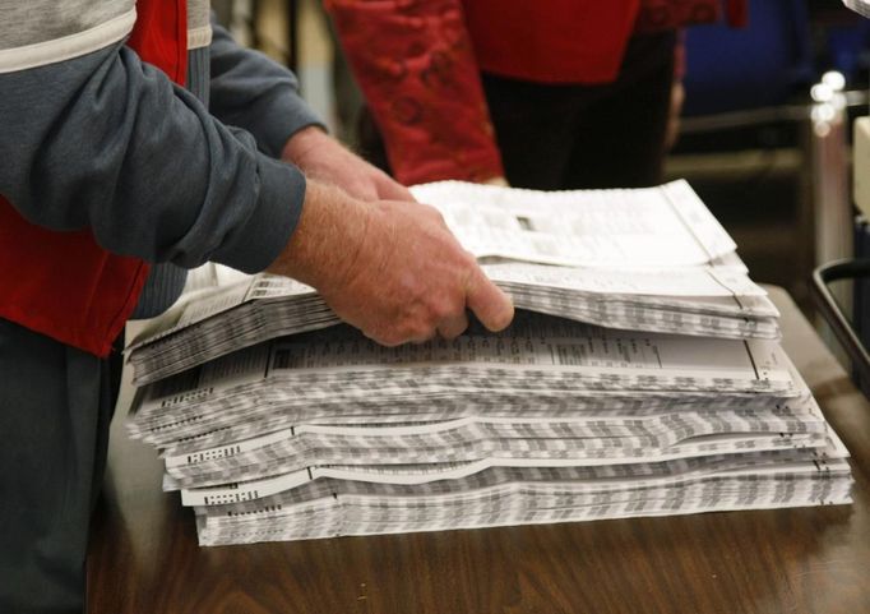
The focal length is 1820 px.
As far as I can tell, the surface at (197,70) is 1.180 metres from the camera.
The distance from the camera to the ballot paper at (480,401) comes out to 1.109 metres.
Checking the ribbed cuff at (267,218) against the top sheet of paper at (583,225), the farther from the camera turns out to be the top sheet of paper.
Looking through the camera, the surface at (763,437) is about 1.108 metres away.
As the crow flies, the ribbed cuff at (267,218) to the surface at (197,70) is 0.178 metres.
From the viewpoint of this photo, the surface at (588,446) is 1.106 metres away.
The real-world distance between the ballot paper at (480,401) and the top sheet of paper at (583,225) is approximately 0.218 metres.
